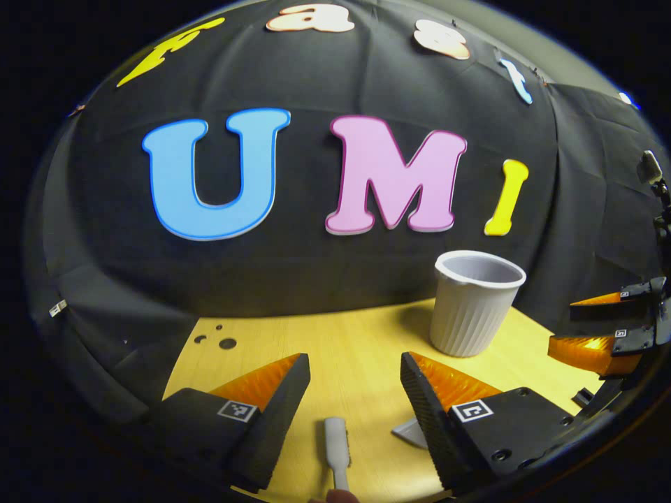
Operator: What's the camera depth reading for pixel (352,279)? Report lengths in centimetres. Use a full sentence.
Robot: From the lens, pixel (352,279) is about 53.6 cm away.
Operator: depth from camera for pixel (260,239)
Report lengths in centimetres. Use a full sentence.
Robot: Looking through the camera, pixel (260,239) is about 43.7 cm away.
Operator: How much distance lies between the bin located at (474,301) and pixel (302,103), point to point? Report lengths in centimetres. Use a full sentence. If something is missing from the image, reply unknown.
Robot: From the bin located at (474,301) to pixel (302,103) it is 51.8 cm.
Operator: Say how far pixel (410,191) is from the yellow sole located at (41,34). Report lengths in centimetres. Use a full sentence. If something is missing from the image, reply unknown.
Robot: unknown
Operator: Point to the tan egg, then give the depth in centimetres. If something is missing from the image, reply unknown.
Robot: unknown
Operator: Quick one: pixel (445,109) nearer the lens than the wooden desktop located at (356,335)? (Y/N)
If something is missing from the image, reply unknown.
Robot: Y
